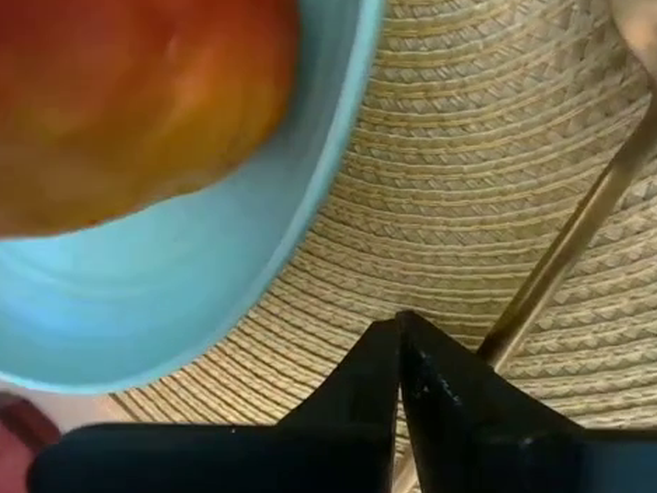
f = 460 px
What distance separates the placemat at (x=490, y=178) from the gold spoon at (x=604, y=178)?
0.8 in
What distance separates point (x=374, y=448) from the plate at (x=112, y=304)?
4.7 in
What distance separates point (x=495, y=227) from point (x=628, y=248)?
0.9 in
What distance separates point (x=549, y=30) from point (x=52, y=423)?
7.8 in
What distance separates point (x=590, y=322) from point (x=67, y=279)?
5.6 in
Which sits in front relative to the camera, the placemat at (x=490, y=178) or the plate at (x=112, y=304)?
the placemat
